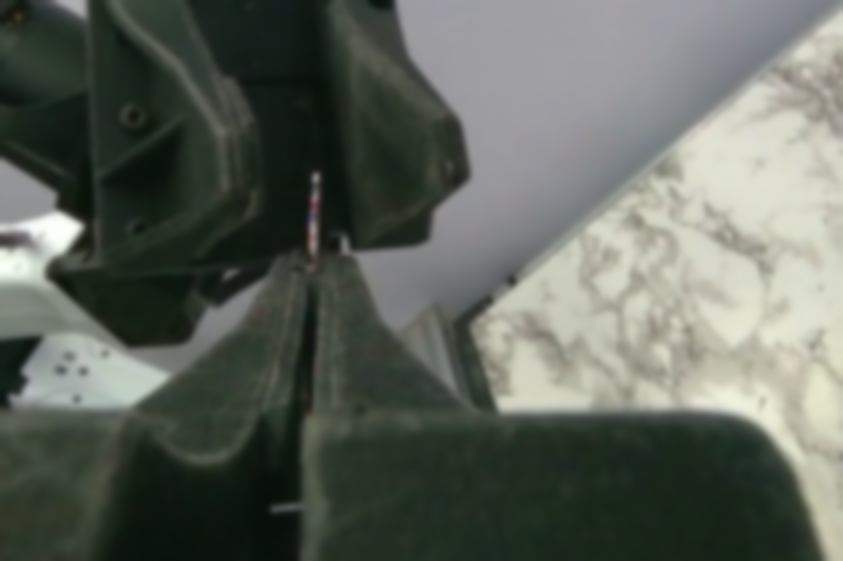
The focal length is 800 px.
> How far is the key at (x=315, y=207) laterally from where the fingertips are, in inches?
For the key at (x=315, y=207): 0.2 inches to the left.
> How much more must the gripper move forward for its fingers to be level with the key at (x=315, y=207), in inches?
1.9 inches forward.
